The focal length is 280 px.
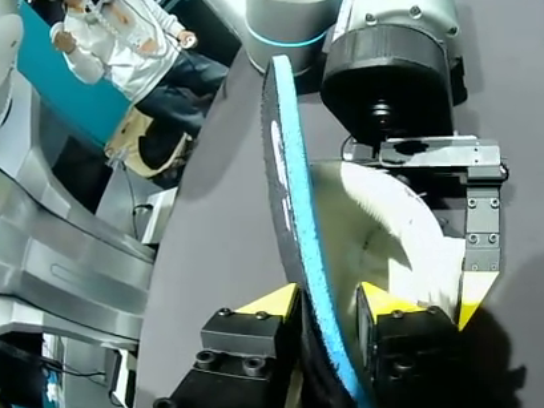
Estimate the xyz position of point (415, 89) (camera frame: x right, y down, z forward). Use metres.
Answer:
(0.064, -0.053, 0.109)

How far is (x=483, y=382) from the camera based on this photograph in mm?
111

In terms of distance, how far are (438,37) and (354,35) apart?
0.093m

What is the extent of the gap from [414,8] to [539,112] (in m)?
0.140

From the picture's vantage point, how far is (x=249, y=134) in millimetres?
391

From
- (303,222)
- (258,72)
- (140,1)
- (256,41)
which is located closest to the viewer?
(303,222)

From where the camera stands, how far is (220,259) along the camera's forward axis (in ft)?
1.033

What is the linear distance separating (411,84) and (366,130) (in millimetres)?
52

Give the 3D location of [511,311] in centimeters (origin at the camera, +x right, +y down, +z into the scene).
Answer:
(14.4, 7.3, 11.9)

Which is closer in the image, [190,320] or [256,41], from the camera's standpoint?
[256,41]

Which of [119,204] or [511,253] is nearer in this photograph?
[511,253]

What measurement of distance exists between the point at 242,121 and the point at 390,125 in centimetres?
31.9

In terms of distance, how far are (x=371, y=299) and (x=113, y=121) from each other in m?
2.385

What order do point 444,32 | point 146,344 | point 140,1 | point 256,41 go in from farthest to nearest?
point 140,1 → point 146,344 → point 256,41 → point 444,32

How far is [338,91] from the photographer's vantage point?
129 mm

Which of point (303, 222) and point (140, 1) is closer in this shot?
point (303, 222)

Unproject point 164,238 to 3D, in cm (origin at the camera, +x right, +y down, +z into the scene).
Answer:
(-17.2, 5.5, 42.1)

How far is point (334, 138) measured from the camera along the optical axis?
0.931ft

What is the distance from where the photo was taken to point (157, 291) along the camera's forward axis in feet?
1.231

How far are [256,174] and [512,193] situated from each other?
0.273m

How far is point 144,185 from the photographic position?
113.0cm

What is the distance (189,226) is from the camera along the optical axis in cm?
38.8

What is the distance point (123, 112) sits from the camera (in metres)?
2.017
